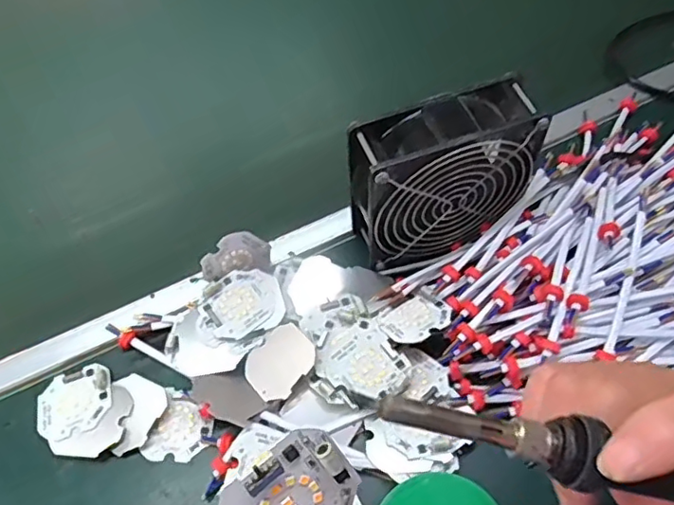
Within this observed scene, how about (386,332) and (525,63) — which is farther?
(525,63)

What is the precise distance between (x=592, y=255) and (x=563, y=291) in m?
0.04

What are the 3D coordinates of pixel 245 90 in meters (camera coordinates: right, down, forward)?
(-0.140, -0.249, 0.910)

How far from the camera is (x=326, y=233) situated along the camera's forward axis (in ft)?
1.46

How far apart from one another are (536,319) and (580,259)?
0.183 ft

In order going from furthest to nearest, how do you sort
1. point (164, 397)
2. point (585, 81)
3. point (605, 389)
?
1. point (585, 81)
2. point (164, 397)
3. point (605, 389)

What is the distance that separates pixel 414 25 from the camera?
88.5 centimetres

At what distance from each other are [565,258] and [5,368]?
1.280 ft

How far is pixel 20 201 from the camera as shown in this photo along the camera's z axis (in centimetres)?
81.4

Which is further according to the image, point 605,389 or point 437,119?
point 437,119

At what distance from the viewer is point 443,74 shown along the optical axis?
861 mm

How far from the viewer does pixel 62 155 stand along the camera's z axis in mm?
836

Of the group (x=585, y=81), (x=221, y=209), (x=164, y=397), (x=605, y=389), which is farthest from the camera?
(x=221, y=209)

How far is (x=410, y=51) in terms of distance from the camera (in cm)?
89.6

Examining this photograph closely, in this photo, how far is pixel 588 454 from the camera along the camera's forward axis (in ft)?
0.56

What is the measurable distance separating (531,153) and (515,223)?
61mm

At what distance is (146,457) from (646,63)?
55.1 cm

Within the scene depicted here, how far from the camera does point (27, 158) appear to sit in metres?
0.82

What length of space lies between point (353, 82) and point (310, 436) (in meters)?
0.78

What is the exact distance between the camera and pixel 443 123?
34.7 cm

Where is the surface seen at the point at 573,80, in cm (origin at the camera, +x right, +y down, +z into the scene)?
(31.6, -22.9, 76.8)

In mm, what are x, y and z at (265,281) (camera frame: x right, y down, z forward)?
(-49, 21, 407)

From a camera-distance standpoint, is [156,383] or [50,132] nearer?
[156,383]
